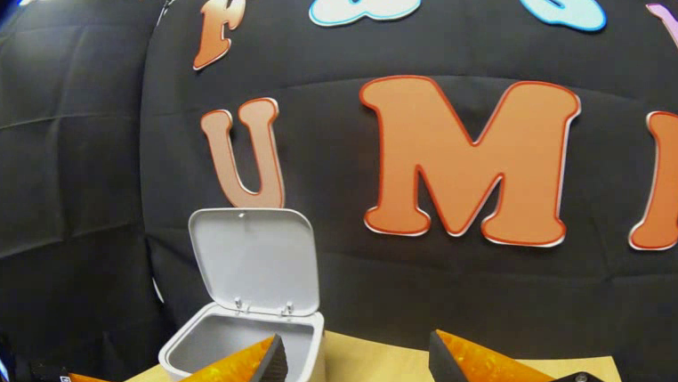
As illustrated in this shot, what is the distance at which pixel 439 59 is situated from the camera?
40.9 centimetres

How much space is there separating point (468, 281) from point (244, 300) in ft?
1.285

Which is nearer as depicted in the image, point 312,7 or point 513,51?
point 513,51

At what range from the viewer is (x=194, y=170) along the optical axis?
73.1 cm

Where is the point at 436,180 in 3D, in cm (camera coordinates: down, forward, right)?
(-2.2, 44.8, 15.9)

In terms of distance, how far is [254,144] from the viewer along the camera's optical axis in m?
0.616

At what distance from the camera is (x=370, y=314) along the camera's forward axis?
567 mm

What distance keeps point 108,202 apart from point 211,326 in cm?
66.0

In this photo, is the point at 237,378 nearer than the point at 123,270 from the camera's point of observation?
Yes

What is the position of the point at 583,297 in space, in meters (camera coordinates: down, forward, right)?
(0.206, 0.343, 0.450)

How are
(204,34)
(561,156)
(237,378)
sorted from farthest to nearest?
(204,34) > (561,156) > (237,378)

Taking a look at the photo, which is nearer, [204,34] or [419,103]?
[419,103]

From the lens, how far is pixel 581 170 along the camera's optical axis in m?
0.328

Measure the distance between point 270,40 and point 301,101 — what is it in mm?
219

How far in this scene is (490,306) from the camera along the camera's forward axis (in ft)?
1.436

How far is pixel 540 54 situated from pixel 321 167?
18.34 inches

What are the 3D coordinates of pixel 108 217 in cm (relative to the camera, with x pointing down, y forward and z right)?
(7.3, 69.6, -74.6)

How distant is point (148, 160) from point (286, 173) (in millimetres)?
631

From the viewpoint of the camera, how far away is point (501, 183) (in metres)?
0.398

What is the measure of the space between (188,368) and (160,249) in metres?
0.660

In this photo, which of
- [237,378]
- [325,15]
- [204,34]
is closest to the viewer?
[237,378]

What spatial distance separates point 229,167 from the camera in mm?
674

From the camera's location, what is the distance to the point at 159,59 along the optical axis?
801 mm
